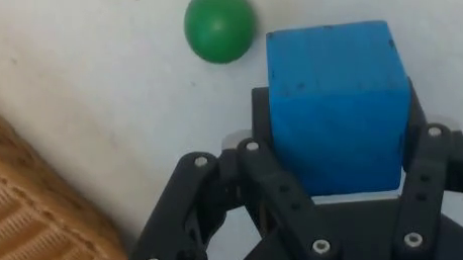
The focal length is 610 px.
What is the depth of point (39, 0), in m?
0.395
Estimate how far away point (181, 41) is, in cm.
40.2
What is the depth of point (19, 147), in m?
0.458
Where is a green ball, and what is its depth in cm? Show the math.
Pixel: (220, 16)
Endpoints: (184, 24), (256, 24)
Apparent size = 256 - 184 = 72 px
Physical size ≈ 4.2 cm
Distance = focal length * physical size / apparent size = 610 * 4.2 / 72 = 35.6 cm
